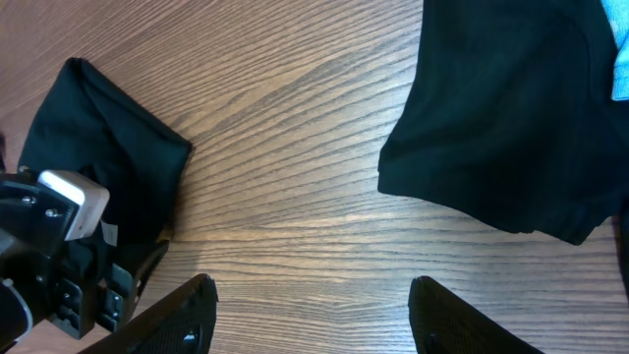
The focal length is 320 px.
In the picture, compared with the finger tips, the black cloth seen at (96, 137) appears higher.
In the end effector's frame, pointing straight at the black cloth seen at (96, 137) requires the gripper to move down.
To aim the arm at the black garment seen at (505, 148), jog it 11.8 centimetres to the right and 0.5 centimetres up.
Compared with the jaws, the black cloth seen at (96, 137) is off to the left.
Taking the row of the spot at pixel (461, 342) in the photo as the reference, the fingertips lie above it.
